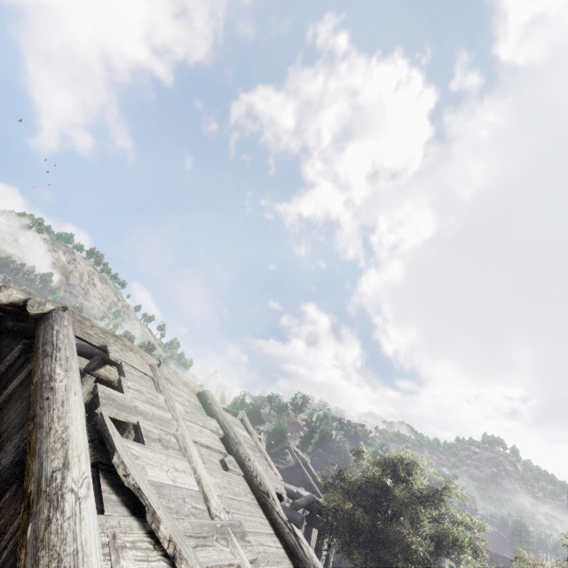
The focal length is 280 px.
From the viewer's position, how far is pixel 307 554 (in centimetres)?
537

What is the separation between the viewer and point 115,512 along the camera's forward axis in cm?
314

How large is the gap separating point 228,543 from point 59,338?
4.32 m

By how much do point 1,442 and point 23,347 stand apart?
203cm

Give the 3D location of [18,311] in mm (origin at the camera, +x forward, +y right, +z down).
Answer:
(5453, -5104, 520)

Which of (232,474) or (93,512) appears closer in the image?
(93,512)

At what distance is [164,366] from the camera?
762 centimetres

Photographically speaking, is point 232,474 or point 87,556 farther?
point 232,474

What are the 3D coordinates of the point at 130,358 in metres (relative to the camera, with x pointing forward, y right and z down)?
(6.79, -3.66, 1.77)

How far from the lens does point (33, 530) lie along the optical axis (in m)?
2.54

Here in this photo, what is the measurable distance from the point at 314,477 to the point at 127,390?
29.8m

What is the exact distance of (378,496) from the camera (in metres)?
14.8

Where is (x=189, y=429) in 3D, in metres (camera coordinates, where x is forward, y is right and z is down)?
(6.24, -2.08, 3.21)

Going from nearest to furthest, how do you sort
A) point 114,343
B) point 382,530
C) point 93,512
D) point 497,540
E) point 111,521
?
point 93,512 → point 111,521 → point 114,343 → point 382,530 → point 497,540

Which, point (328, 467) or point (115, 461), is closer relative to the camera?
point (115, 461)

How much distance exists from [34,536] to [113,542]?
0.70m

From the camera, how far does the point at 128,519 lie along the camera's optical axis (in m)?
3.18

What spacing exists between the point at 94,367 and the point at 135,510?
636 centimetres

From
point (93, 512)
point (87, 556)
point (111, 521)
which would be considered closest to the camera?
point (87, 556)

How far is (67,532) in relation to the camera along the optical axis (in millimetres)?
2521

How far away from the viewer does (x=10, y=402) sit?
446cm

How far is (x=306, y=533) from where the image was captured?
1505 centimetres

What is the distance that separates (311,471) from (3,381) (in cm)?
3099
